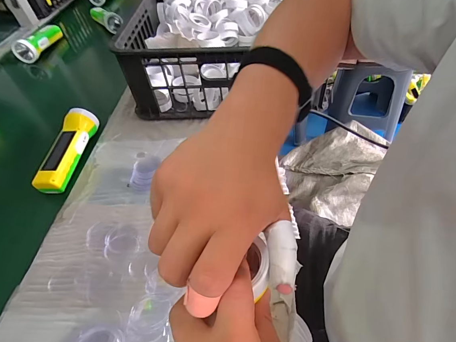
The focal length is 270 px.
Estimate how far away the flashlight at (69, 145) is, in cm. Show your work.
Edge pixels: (88, 110), (42, 193)
Physical size ≈ 16.3 cm
Size in the image = √((88 − 42)² + (193 − 110)²) = 95 px
Distance from the camera = focal length × physical size / size in the image = 270 × 16.3 / 95 = 46.3 cm
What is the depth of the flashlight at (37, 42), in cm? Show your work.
Edge pixels: (15, 57), (63, 33)
Physical size ≈ 14.6 cm
Size in the image = √((63 − 15)² + (57 − 33)²) = 54 px
Distance from the camera = focal length × physical size / size in the image = 270 × 14.6 / 54 = 73.0 cm
